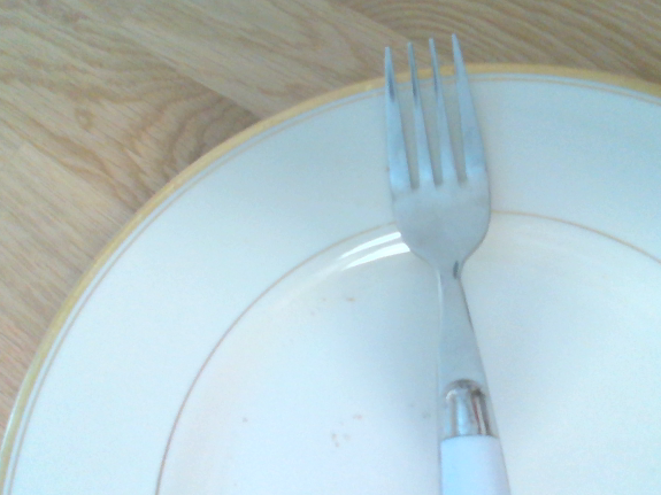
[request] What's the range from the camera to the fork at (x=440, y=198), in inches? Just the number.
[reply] 8.1
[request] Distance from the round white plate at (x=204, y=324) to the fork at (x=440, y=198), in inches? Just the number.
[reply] 3.1
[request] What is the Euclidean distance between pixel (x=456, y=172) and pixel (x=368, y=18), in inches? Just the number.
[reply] 3.0
